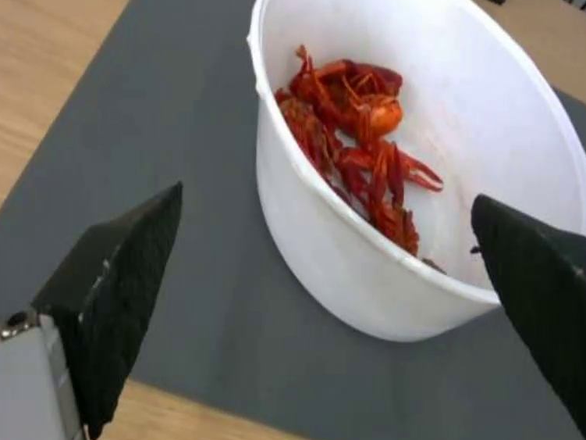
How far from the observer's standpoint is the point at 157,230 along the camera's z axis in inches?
4.30

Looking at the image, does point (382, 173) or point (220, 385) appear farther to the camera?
point (382, 173)

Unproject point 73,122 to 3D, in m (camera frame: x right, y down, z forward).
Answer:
(-0.149, -0.050, 0.257)

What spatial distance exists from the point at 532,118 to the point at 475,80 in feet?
0.16

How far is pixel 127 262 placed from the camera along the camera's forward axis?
3.67 inches

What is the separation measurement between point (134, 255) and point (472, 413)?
0.24 metres

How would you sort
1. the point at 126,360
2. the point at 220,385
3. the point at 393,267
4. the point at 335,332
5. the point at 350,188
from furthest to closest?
the point at 350,188 → the point at 335,332 → the point at 220,385 → the point at 393,267 → the point at 126,360

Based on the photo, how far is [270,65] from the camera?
0.26m

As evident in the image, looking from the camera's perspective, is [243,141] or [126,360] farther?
[243,141]

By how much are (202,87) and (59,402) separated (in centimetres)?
26.4

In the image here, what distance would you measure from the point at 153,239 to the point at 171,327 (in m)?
0.12

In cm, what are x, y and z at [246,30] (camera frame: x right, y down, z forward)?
(-4.4, -13.5, 35.6)

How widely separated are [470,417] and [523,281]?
0.18m

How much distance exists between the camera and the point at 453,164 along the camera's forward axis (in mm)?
322

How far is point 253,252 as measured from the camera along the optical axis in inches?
10.13

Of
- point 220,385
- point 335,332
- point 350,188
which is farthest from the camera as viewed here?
point 350,188

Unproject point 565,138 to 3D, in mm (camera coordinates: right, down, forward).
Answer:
(192, -43, 262)

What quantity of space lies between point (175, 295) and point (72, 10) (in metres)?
0.21

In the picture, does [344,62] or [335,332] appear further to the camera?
[344,62]

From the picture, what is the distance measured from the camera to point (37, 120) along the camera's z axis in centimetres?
25.0

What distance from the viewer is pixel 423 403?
0.25 m

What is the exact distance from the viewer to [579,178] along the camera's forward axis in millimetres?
243

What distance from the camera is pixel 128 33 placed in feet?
1.01
